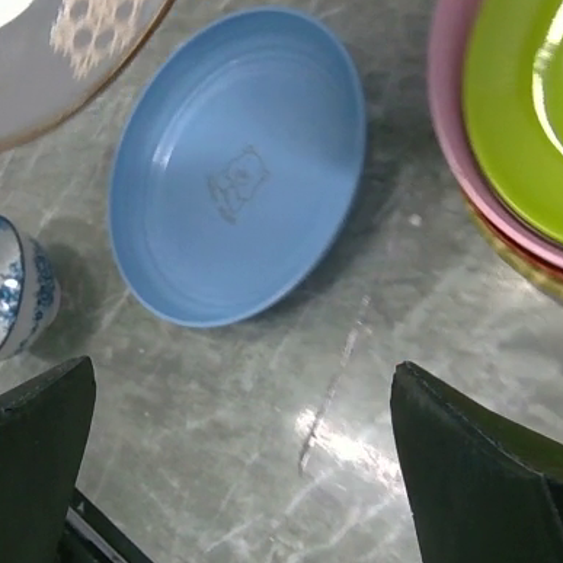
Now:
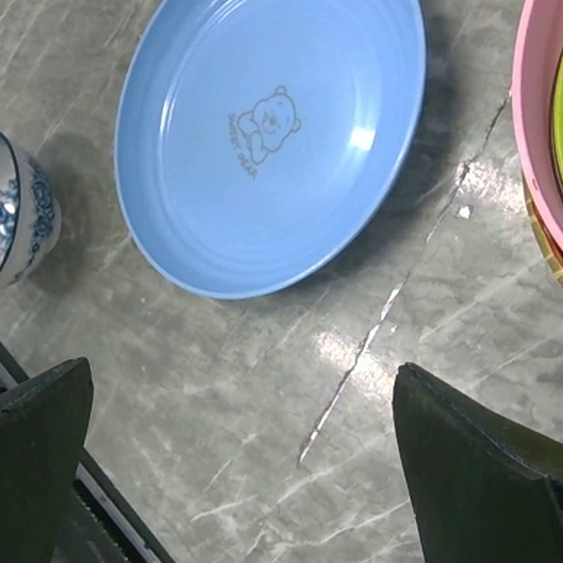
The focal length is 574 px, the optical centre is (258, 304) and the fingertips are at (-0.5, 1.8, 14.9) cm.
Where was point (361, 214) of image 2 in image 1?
[327, 232]
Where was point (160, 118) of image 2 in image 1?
[146, 188]
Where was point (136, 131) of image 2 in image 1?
[125, 201]
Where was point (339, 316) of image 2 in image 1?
[321, 329]
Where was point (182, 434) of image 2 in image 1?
[189, 468]
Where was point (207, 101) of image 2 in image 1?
[187, 168]
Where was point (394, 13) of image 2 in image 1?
[335, 74]
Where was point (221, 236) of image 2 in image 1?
[209, 278]
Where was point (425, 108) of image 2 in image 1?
[370, 144]
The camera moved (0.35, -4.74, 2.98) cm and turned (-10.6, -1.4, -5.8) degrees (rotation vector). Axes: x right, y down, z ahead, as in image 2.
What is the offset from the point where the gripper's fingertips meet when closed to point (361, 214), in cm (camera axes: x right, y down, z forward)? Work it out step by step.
In image 1: (327, 232)
Lens distortion: small
Corrected for the turn = (327, 232) rotated by (10.6, 1.4, 5.8) degrees = (357, 129)
Shift in y = 129 - 214 = -85 px
Pixels from centre = 129 - 304 = -175 px
Depth = (focal length · move down - pixels from centre · move ahead) / shift = (574 · (-4.74) - (-175) · 2.98) / (-85) = (-2720.76 - (-521.5)) / (-85) = -2199.26 / (-85) = 25.9 cm
Right of the camera = (x - centre x) · depth / focal length = (361 - 258) · 25.9 / 574 = 4.6 cm
Down from the camera = (y - centre y) · depth / focal length = (214 - 304) · 25.9 / 574 = -4.1 cm
From the fingertips = (right, down, depth) - fingertips = (4.6, -4.1, 25.9) - (-0.5, 1.8, 14.9) = (5.1, -5.9, 11.0) cm
Would closing now pinch that exact spot? no
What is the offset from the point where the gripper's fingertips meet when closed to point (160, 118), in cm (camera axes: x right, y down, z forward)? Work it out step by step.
In image 1: (146, 188)
Lens distortion: small
Corrected for the turn = (146, 188) rotated by (10.6, 1.4, 5.8) degrees = (173, 62)
Shift in y = 62 - 118 = -56 px
Pixels from centre = 62 - 304 = -242 px
Depth = (focal length · move down - pixels from centre · move ahead) / shift = (574 · (-4.74) - (-242) · 2.98) / (-56) = (-2720.76 - (-721.16)) / (-56) = -1999.6 / (-56) = 35.7 cm
Right of the camera = (x - centre x) · depth / focal length = (160 - 258) · 35.7 / 574 = -6.1 cm
Down from the camera = (y - centre y) · depth / focal length = (118 - 304) · 35.7 / 574 = -11.6 cm
From the fingertips = (right, down, depth) - fingertips = (-6.1, -11.6, 35.7) - (-0.5, 1.8, 14.9) = (-5.6, -13.4, 20.8) cm
Would closing now pinch that exact spot? no
